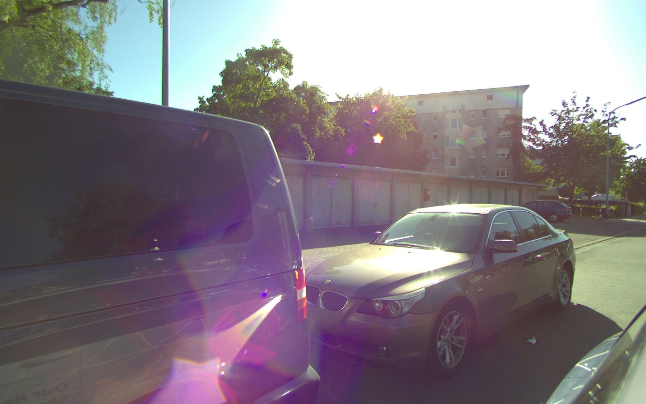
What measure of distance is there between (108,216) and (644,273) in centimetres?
932

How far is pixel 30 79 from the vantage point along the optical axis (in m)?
1.29

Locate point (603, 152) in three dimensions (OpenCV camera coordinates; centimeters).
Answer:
(2662, -415, 3128)

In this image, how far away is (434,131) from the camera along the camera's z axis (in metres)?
49.4

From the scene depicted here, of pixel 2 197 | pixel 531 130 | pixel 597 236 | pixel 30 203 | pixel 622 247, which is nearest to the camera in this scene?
pixel 30 203

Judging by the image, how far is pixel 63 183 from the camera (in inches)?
50.1

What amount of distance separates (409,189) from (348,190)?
15.3 feet

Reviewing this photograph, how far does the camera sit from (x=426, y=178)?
19.3 metres

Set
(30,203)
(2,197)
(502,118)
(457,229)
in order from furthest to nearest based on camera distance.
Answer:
(502,118)
(457,229)
(2,197)
(30,203)

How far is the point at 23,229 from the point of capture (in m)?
1.07

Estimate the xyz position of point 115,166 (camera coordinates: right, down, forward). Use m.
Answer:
(-0.78, -0.12, 1.28)

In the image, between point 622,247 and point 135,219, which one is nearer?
point 135,219

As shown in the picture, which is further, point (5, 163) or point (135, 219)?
point (135, 219)

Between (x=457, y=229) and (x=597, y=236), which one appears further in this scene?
(x=597, y=236)

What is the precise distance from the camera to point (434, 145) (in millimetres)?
49221

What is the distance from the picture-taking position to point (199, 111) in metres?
1.55

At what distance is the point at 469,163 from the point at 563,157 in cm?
1673

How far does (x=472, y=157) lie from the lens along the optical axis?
156 ft

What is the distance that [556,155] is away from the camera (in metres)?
34.3

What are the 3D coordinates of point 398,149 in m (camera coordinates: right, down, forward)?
(7.41, -4.38, 31.09)

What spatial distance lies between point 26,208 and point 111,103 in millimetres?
543

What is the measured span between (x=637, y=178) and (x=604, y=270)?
53.3 m

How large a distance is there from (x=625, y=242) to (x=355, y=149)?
20.8 metres
